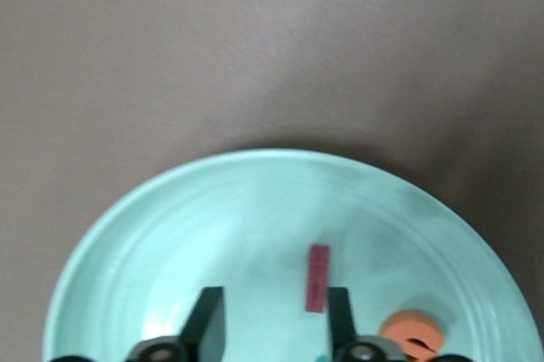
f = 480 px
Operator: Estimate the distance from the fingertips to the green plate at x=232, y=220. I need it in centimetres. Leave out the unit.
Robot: 4.7
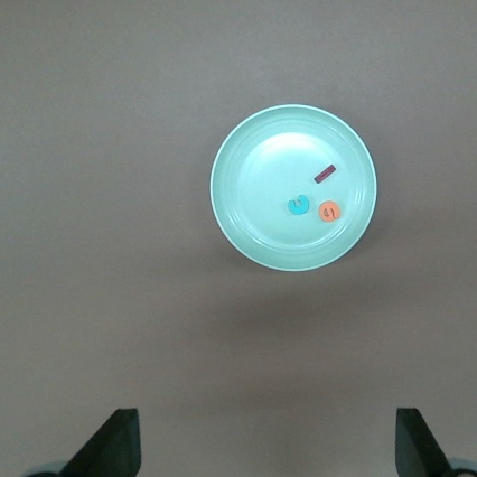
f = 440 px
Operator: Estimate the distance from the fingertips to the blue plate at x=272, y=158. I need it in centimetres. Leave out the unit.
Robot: 40.5
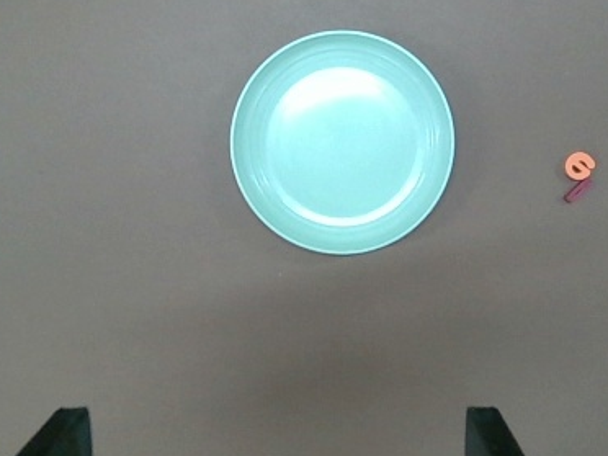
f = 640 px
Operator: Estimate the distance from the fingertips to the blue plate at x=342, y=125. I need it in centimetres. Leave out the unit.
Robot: 43.1
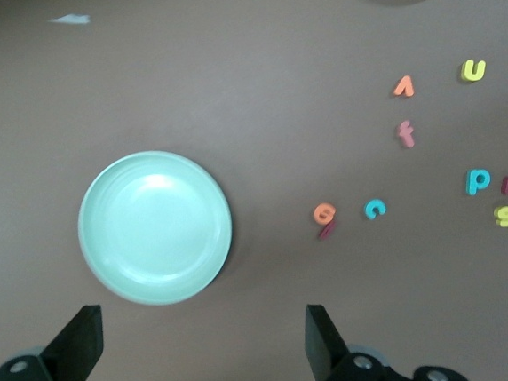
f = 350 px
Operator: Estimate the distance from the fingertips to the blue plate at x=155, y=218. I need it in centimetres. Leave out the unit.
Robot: 30.6
